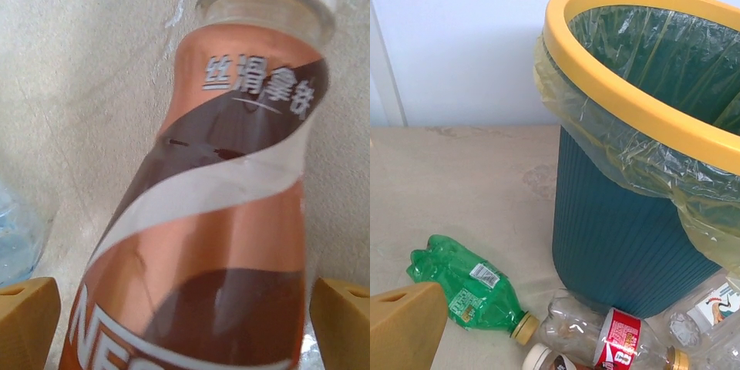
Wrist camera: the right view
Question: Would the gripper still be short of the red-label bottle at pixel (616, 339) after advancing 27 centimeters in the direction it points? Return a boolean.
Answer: false

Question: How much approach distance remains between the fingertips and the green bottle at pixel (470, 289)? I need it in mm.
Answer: 175 millimeters

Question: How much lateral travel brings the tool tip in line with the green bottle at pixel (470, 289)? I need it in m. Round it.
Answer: left: 0.13 meters

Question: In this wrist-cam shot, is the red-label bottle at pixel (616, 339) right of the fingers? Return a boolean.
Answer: true

